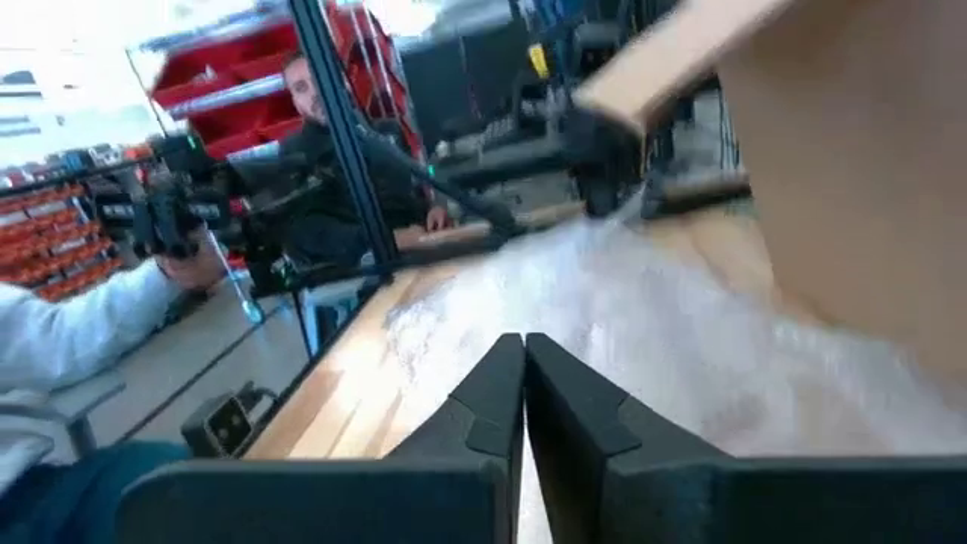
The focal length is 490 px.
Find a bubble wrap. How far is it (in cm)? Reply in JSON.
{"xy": [783, 387], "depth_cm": 32.3}
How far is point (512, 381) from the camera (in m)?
0.079
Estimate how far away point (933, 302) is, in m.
0.265
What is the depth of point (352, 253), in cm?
87.6
